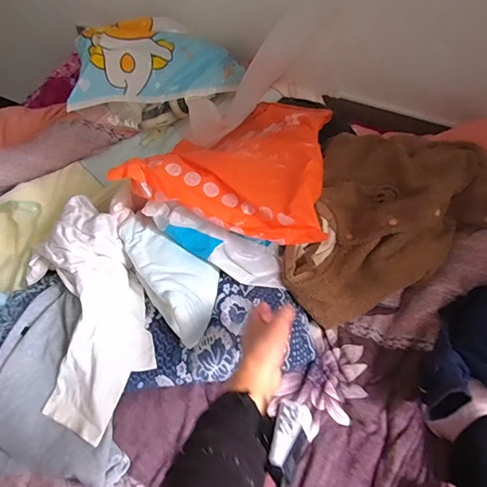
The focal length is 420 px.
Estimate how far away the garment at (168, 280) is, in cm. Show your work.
Opposite edges: (124, 220), (206, 329)
True span ≈ 23.8 cm
Apparent span = sqrt((206 - 124)^2 + (329 - 220)^2) = 136 px
Depth = focal length * true span / apparent span = 420 * 23.8 / 136 = 73.5 cm
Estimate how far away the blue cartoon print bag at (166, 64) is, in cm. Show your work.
Opposite edges: (75, 85), (245, 69)
True span ≈ 39.9 cm
Apparent span = sqrt((245 - 75)^2 + (85 - 69)^2) = 171 px
Depth = focal length * true span / apparent span = 420 * 39.9 / 171 = 98.0 cm
